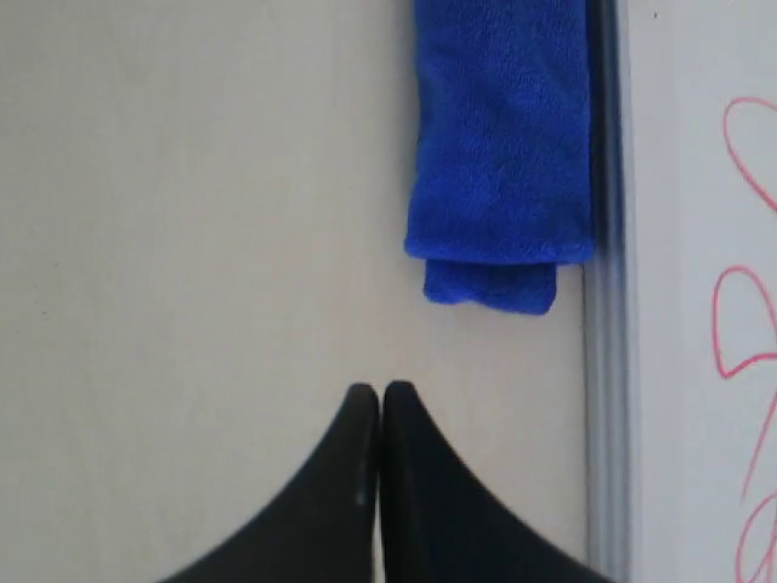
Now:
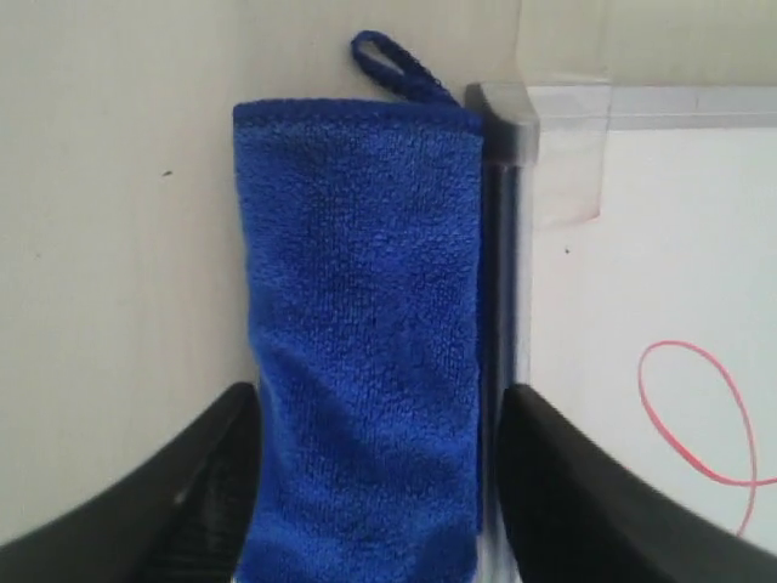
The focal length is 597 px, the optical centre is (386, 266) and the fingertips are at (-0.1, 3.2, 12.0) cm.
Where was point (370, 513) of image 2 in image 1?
[511, 157]
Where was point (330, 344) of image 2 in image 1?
[481, 27]
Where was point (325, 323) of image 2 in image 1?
[477, 13]
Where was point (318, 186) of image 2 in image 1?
out of view
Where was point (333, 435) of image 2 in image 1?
[483, 99]
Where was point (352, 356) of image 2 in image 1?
[497, 35]
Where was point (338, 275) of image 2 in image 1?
out of view
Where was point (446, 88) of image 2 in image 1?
out of view
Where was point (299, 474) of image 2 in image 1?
[459, 127]
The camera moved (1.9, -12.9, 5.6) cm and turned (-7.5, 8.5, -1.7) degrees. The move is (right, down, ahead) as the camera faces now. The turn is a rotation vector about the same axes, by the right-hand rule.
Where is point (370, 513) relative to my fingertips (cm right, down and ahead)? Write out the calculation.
Match in image 1: (511, 157)
Lens distortion: small
Corrected for the turn = (511, 157) rotated by (7.5, -8.5, 1.7) degrees = (428, 79)
Parallax in y = 79 - 513 = -434 px
Pixels from centre = 79 - 266 = -187 px
Depth = (focal length * move down - pixels from centre * move ahead) / parallax = (597 * (-12.9) - (-187) * 5.6) / (-434) = (-7701.3 - (-1047.2)) / (-434) = -6654.1 / (-434) = 15.3 cm
Right of the camera = (x - centre x) * depth / focal length = (370 - 386) * 15.3 / 597 = -0.4 cm
Down from the camera = (y - centre y) * depth / focal length = (513 - 266) * 15.3 / 597 = 6.3 cm
Offset = (right, down, depth) - fingertips = (-0.4, 6.3, 15.3) - (-0.1, 3.2, 12.0) = (-0.3, 3.1, 3.3) cm
Between the fingers? no
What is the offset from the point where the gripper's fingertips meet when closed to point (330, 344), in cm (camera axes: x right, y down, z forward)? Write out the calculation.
Match in image 1: (481, 27)
Lens distortion: small
Corrected for the turn = (481, 27) rotated by (7.5, -8.5, 1.7) degrees = (403, -63)
Parallax in y = -63 - 344 = -407 px
Pixels from centre = -63 - 266 = -329 px
Depth = (focal length * move down - pixels from centre * move ahead) / parallax = (597 * (-12.9) - (-329) * 5.6) / (-407) = (-7701.3 - (-1842.4)) / (-407) = -5858.9 / (-407) = 14.4 cm
Right of the camera = (x - centre x) * depth / focal length = (330 - 386) * 14.4 / 597 = -1.4 cm
Down from the camera = (y - centre y) * depth / focal length = (344 - 266) * 14.4 / 597 = 1.9 cm
Offset = (right, down, depth) - fingertips = (-1.4, 1.9, 14.4) - (-0.1, 3.2, 12.0) = (-1.3, -1.3, 2.4) cm
Between the fingers? no
